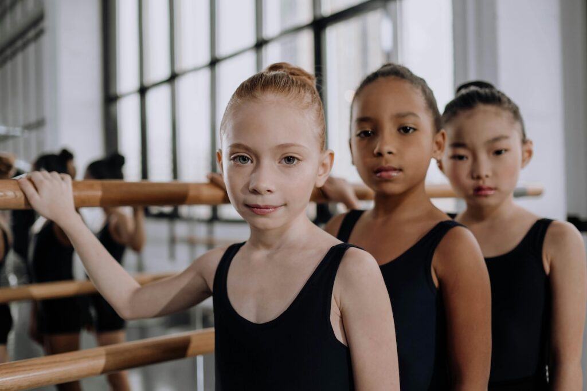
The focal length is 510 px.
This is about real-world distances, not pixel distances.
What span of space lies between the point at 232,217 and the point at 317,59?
5.27 feet

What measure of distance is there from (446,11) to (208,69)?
273 cm

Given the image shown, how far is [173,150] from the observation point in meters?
5.25

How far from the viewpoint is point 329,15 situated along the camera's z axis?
3393mm

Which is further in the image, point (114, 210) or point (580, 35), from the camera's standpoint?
point (114, 210)

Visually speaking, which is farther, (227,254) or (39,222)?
(39,222)

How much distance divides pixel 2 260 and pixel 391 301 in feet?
4.97

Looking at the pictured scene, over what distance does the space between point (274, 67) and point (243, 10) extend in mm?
3744

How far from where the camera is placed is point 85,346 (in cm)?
262

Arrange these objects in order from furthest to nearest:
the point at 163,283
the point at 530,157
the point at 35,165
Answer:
the point at 35,165 > the point at 530,157 > the point at 163,283

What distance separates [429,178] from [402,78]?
6.11 feet

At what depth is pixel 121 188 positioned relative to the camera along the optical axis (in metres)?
0.81

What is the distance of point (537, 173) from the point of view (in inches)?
67.1

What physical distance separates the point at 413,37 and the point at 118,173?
5.54ft

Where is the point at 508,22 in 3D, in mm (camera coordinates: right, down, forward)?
(714, -578, 1689)

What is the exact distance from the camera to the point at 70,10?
6.21m

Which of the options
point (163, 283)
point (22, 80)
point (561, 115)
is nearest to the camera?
point (163, 283)

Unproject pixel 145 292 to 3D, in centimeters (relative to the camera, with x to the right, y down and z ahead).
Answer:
(-23, 15, 81)

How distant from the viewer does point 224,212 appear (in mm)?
4535

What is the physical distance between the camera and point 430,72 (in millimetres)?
2596

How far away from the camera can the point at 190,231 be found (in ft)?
15.2

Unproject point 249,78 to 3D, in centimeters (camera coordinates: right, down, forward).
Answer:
(-6, -17, 73)
